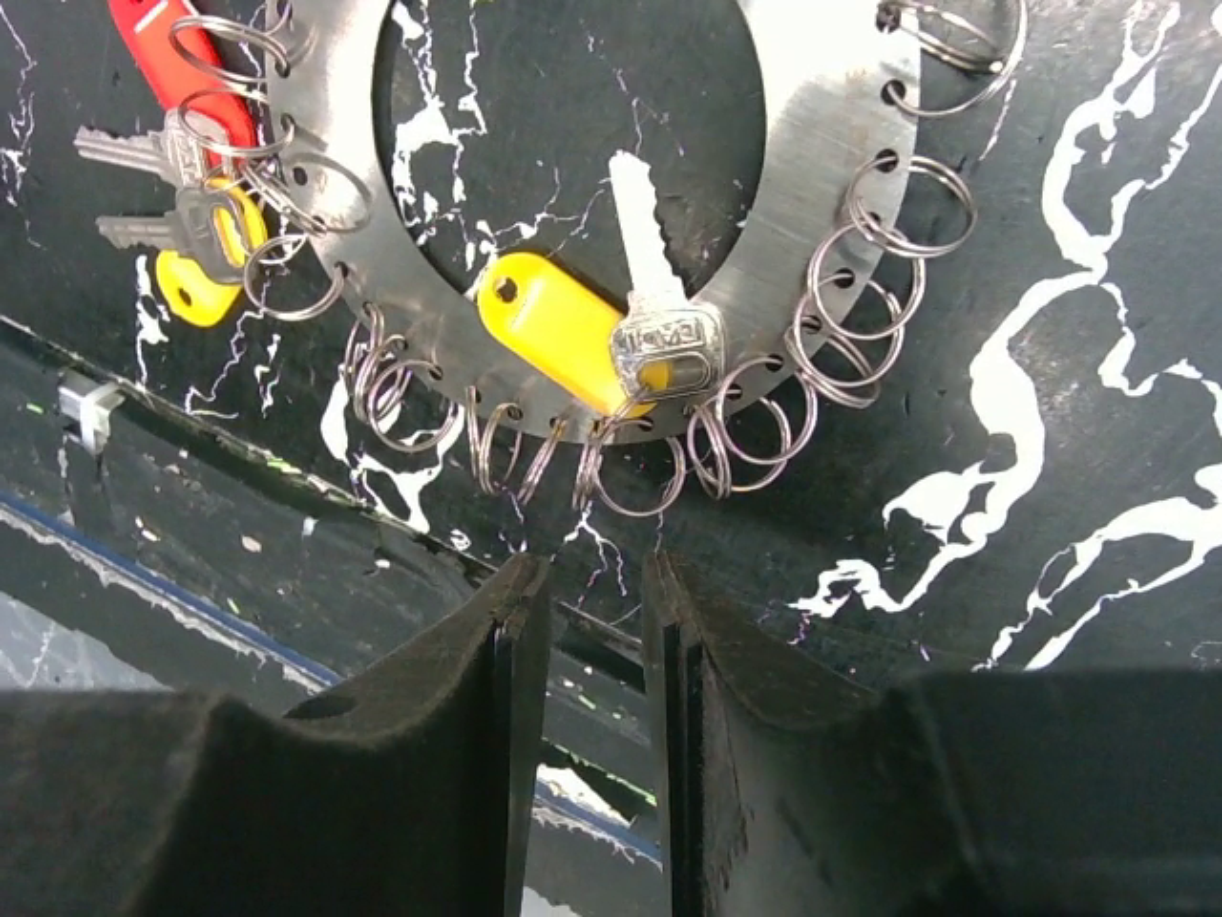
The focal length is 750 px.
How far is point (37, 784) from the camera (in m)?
0.030
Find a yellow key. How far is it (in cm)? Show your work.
Pixel: (537, 310)
Edges: (486, 273), (614, 366)
Apparent span = √((614 - 486)² + (366 - 273)²) = 158 px
True span ≈ 3.6 cm
Distance from the camera = focal length × true span / apparent span = 750 × 3.6 / 158 = 17.1 cm
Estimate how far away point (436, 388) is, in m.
0.193
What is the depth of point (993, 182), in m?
0.137
